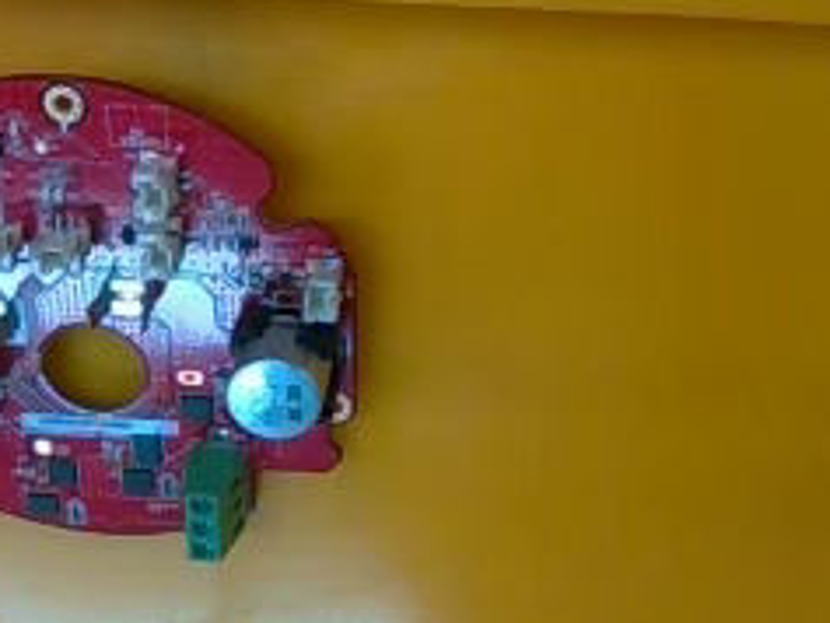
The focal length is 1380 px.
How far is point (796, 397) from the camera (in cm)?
25.4
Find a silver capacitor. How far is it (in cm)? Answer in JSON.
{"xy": [274, 379], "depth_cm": 22.2}
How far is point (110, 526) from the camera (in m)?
0.256
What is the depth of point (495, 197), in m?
0.237
